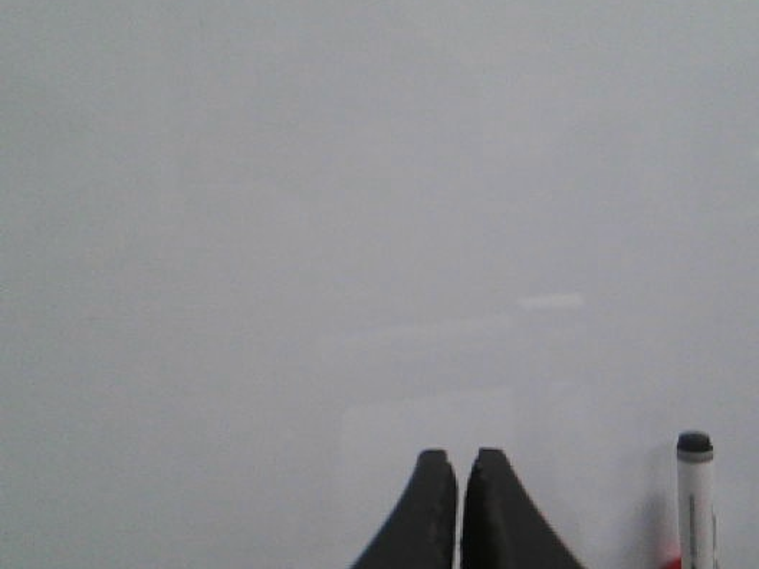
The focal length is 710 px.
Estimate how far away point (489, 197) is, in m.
0.282
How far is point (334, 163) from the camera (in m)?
0.261
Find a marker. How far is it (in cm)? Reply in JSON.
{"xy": [697, 551], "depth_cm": 30.2}
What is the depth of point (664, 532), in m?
0.324
